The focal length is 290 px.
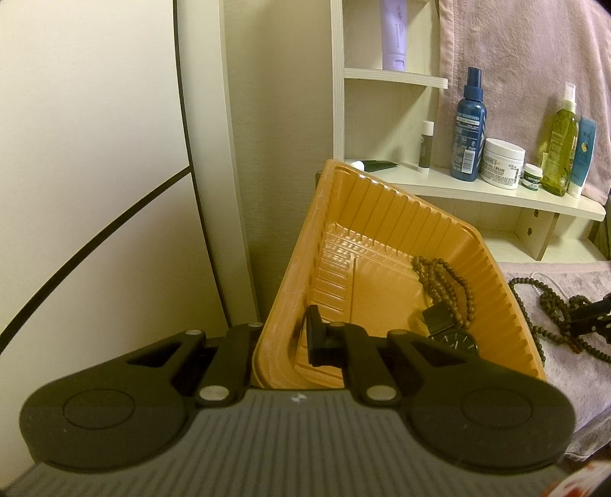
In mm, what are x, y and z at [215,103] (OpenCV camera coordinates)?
(-113, -186, 340)

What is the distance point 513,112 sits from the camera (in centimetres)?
28.6

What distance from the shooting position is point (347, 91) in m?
0.338

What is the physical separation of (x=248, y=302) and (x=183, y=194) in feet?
0.885

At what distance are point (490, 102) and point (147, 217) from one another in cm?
47.5

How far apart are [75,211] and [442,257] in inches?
15.22

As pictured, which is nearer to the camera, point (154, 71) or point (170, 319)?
point (154, 71)

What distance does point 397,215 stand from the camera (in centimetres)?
29.4

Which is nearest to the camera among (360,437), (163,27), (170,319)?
(360,437)

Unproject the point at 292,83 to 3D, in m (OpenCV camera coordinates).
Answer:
(-0.009, -0.219, 0.351)

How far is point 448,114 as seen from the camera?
0.318 metres

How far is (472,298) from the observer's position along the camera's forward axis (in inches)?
9.29

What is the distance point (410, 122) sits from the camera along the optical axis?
0.347 m

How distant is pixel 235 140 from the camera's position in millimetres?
406

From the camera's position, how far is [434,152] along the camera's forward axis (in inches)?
13.92

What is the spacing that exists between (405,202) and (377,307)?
12.3 cm

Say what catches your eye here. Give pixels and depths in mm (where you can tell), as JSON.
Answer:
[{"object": "blue spray bottle", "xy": [468, 126], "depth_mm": 282}, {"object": "white cream jar", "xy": [502, 163], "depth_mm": 284}, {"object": "brown bead strand", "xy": [447, 287]}, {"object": "lip balm stick", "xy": [425, 143], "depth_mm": 319}, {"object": "orange tray", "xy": [382, 214], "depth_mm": 296}, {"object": "black watch", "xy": [455, 342]}]

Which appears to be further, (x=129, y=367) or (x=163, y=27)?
(x=163, y=27)
